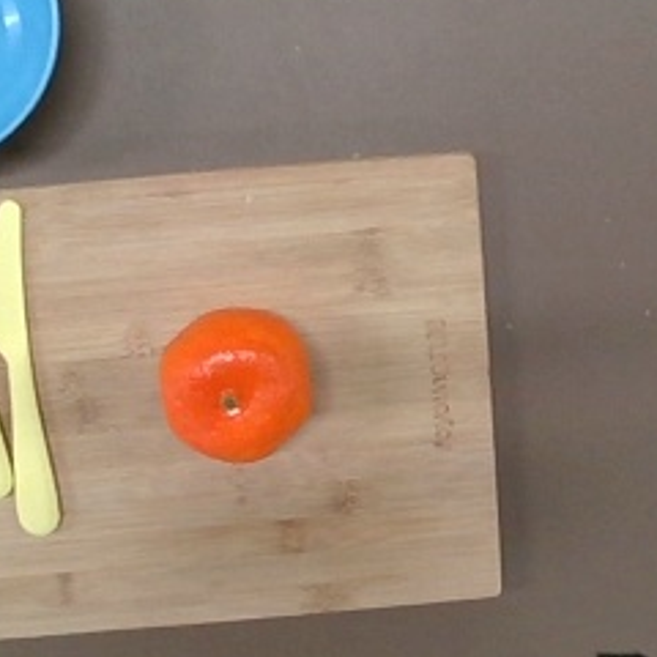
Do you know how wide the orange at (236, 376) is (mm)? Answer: Approx. 69 mm.
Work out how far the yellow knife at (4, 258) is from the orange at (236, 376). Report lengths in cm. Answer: Approx. 14.0 cm.
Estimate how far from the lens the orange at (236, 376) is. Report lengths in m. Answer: Approx. 0.492 m.
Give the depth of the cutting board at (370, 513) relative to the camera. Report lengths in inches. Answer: Approx. 22.1 in.
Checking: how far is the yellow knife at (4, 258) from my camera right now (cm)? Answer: Approx. 53.4 cm.
